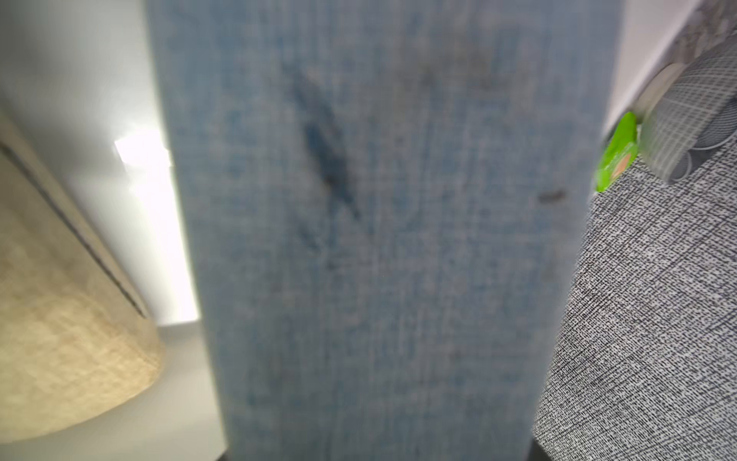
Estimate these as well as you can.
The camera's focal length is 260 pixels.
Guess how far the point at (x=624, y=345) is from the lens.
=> 14.3 in
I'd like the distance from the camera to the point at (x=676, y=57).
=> 8.2 in
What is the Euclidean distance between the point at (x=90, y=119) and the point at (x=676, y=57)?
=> 14.6 in
